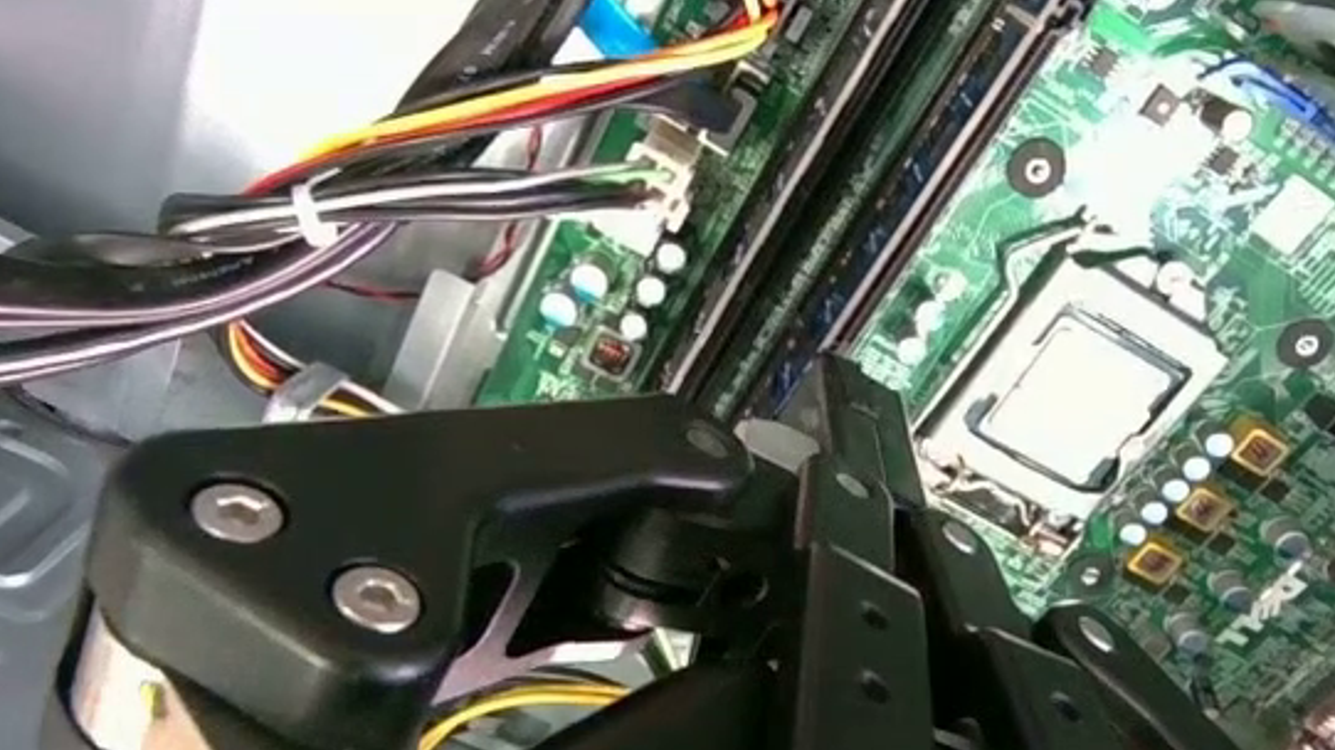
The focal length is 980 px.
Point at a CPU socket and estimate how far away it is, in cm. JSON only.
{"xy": [1094, 366], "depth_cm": 21.7}
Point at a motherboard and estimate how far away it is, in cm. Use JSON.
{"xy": [1153, 181], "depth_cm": 20.0}
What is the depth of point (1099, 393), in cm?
22.0
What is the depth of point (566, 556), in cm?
11.4
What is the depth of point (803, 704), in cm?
7.9
